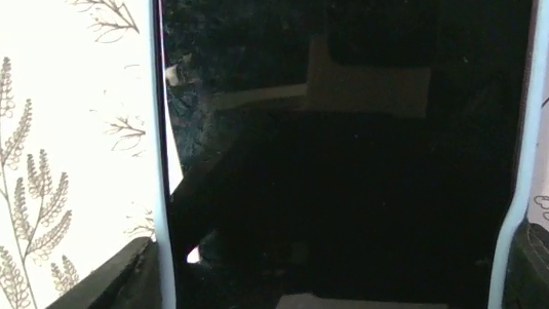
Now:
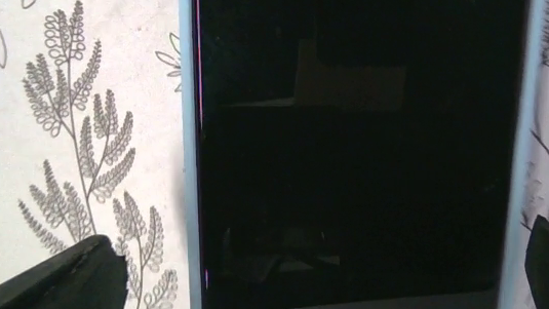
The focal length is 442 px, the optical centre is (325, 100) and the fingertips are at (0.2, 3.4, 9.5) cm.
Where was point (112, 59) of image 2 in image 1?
[43, 117]
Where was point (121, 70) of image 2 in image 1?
[54, 129]
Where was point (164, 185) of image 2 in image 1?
[103, 248]
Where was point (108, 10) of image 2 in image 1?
[37, 67]
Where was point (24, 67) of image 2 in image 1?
out of view
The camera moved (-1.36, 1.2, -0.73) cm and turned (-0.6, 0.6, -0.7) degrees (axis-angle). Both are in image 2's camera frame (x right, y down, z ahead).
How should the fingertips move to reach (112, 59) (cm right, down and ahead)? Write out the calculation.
In image 1: (43, 117)
Lens distortion: small
Corrected for the turn = (43, 117) rotated by (0.6, -0.6, 0.7) degrees = (36, 109)
Parallax in x = 36 - 112 = -76 px
Pixels from centre = 36 - 325 = -289 px
Depth = (focal length * move right - pixels from centre * move ahead) / parallax = (442 * (-1.36) - (-289) * (-0.73)) / (-76) = (-601.12 - 210.97) / (-76) = -812.09 / (-76) = 10.7 cm
Right of the camera = (x - centre x) * depth / focal length = (112 - 325) * 10.7 / 442 = -5.2 cm
Down from the camera = (y - centre y) * depth / focal length = (59 - 100) * 10.7 / 442 = -1.0 cm
Offset = (right, down, depth) - fingertips = (-5.2, -1.0, 10.7) - (0.2, 3.4, 9.5) = (-5.4, -4.4, 1.2) cm
Between the fingers? no
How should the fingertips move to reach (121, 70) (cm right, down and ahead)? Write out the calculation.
In image 1: (54, 129)
Lens distortion: small
Corrected for the turn = (54, 129) rotated by (0.6, -0.6, 0.7) degrees = (47, 121)
Parallax in x = 47 - 121 = -74 px
Pixels from centre = 47 - 325 = -278 px
Depth = (focal length * move right - pixels from centre * move ahead) / parallax = (442 * (-1.36) - (-278) * (-0.73)) / (-74) = (-601.12 - 202.94) / (-74) = -804.06 / (-74) = 10.9 cm
Right of the camera = (x - centre x) * depth / focal length = (121 - 325) * 10.9 / 442 = -5.0 cm
Down from the camera = (y - centre y) * depth / focal length = (70 - 100) * 10.9 / 442 = -0.7 cm
Offset = (right, down, depth) - fingertips = (-5.0, -0.7, 10.9) - (0.2, 3.4, 9.5) = (-5.2, -4.1, 1.4) cm
Between the fingers? no
